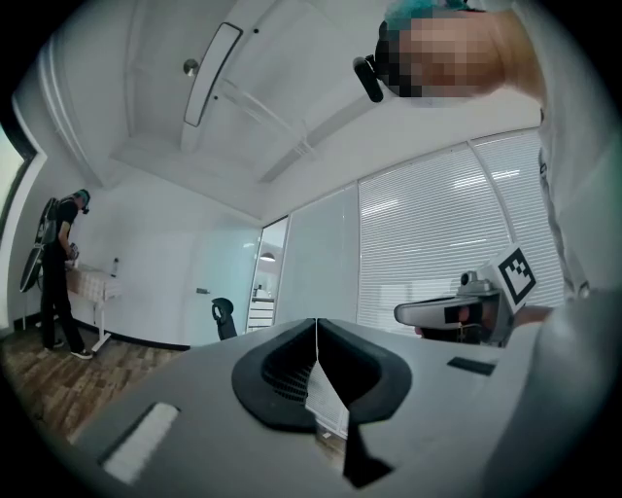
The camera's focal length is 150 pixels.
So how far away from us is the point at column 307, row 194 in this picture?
198.7 centimeters
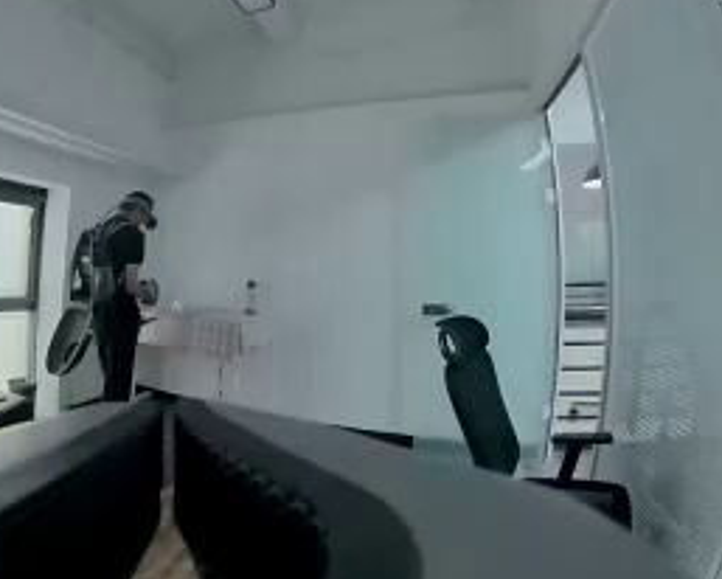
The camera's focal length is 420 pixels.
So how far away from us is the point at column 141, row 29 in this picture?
285.1 centimeters
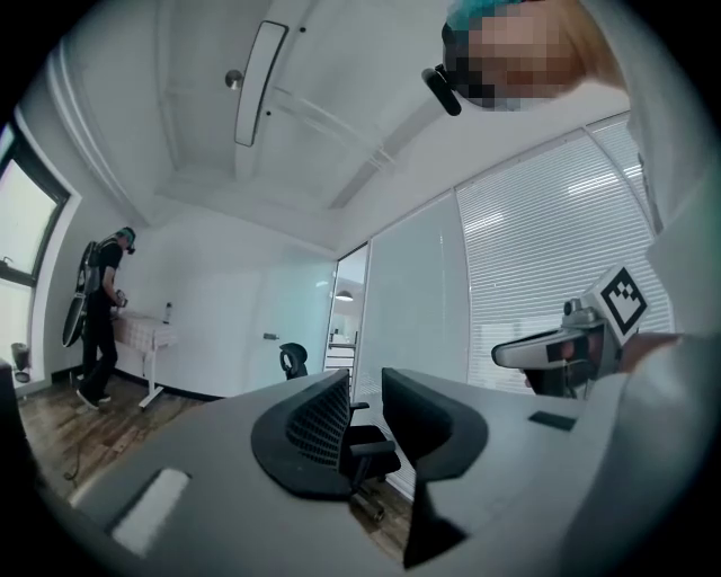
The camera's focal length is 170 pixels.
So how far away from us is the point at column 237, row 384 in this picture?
176.0 centimeters
